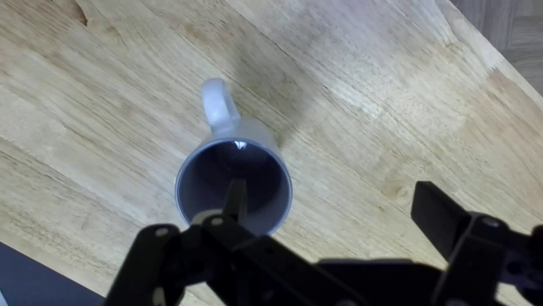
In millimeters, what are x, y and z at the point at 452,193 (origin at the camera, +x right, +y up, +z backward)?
(215, -47, -374)

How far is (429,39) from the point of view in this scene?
32.0cm

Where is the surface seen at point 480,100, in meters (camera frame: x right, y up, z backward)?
(0.227, 0.060, -0.341)

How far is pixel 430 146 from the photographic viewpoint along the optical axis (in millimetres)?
355

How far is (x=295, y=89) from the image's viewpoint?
12.98 inches

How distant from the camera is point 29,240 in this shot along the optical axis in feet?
1.22

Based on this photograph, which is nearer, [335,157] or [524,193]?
[335,157]

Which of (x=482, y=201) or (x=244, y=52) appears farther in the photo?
(x=482, y=201)

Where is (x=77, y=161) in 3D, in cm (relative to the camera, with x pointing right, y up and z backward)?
(-21.7, -0.8, -34.5)

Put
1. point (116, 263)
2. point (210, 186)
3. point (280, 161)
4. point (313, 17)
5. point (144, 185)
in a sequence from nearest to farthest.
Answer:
point (280, 161), point (210, 186), point (313, 17), point (144, 185), point (116, 263)

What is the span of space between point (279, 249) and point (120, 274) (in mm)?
45

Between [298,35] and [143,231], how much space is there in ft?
0.86

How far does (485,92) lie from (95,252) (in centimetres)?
48.8

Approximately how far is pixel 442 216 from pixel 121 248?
14.50 inches

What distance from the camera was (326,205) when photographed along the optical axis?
37.2 centimetres

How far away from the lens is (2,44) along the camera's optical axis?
306mm

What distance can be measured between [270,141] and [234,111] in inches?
1.69

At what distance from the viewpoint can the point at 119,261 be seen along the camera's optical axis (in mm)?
386

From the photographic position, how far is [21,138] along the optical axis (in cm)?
33.5

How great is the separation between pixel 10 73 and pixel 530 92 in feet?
1.79

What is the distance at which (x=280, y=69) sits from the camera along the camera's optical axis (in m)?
0.32

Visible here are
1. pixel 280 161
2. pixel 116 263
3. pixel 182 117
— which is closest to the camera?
pixel 280 161
